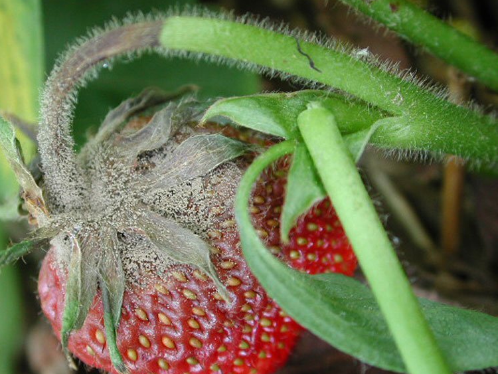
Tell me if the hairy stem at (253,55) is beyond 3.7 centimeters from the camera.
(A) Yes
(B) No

A

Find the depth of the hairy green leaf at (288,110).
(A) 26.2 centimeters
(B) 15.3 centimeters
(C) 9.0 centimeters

C

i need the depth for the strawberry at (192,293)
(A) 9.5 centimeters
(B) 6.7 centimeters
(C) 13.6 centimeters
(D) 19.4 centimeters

A

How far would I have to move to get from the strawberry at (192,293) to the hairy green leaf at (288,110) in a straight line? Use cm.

1.8 centimeters.

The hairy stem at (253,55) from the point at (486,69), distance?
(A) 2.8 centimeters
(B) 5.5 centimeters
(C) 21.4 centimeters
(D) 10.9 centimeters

A

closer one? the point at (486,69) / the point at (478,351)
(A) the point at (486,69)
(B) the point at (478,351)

B

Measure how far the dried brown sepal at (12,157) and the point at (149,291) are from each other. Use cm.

1.7 centimeters.

